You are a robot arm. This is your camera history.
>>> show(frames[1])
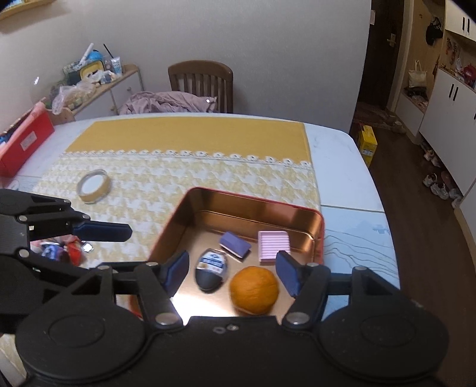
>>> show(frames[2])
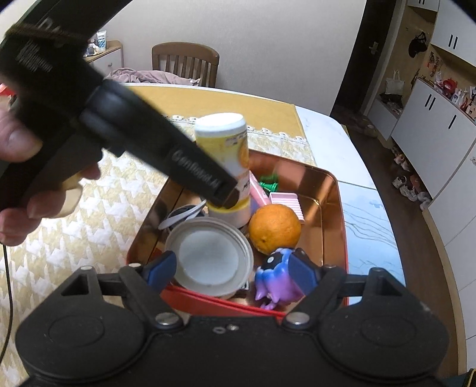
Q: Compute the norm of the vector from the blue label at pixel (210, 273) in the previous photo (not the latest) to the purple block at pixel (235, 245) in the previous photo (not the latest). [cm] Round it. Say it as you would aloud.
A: five centimetres
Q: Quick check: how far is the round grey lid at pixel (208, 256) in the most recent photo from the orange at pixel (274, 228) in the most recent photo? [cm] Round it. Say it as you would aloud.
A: six centimetres
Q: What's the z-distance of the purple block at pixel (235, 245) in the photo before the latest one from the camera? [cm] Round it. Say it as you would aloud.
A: twenty-eight centimetres
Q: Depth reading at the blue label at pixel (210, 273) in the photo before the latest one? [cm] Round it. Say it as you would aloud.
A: twenty-five centimetres
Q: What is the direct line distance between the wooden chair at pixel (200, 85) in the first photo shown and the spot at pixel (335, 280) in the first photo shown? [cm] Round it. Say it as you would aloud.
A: one hundred twenty-four centimetres
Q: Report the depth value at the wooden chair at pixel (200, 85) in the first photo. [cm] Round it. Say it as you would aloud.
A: one hundred nine centimetres
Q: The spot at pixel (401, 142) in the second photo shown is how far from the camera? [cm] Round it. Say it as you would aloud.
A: one hundred eighty centimetres
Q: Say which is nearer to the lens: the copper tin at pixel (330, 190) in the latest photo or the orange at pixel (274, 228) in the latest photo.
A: the orange
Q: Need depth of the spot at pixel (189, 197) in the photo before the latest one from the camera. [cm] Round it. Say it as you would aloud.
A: twenty-nine centimetres
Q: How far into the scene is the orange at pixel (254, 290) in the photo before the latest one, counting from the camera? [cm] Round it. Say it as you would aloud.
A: twenty centimetres
